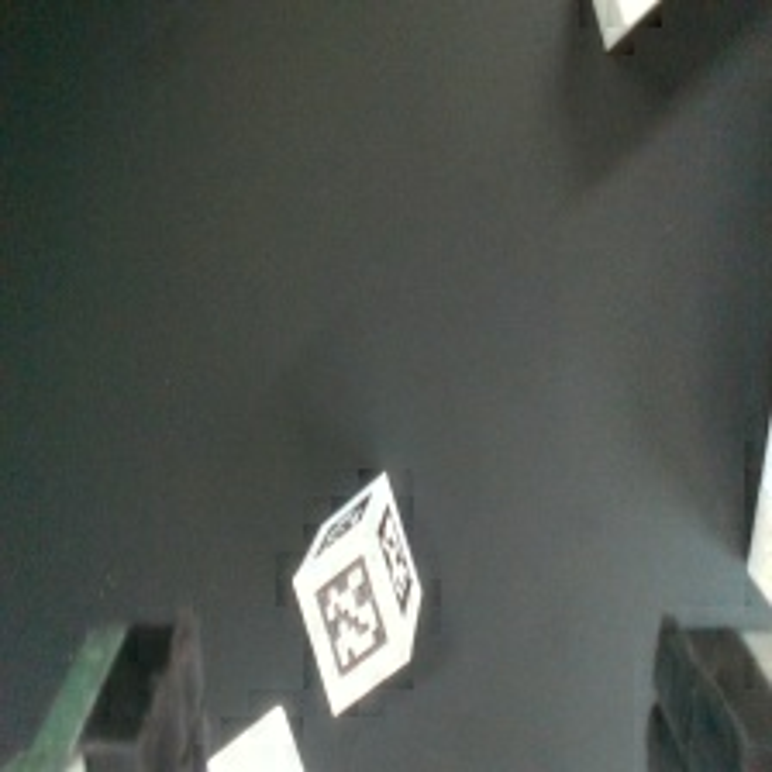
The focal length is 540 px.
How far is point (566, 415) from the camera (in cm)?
19.2
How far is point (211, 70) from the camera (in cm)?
20.4
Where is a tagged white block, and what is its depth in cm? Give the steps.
Position in the image: (356, 587)
Opposite edges: (304, 609), (413, 577)
Apparent size = sqrt((413 - 304)**2 + (609 - 577)**2) = 114 px
Physical size ~ 4.1 cm
Distance = focal length * physical size / apparent size = 540 * 4.1 / 114 = 19.4 cm
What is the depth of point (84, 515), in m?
0.236
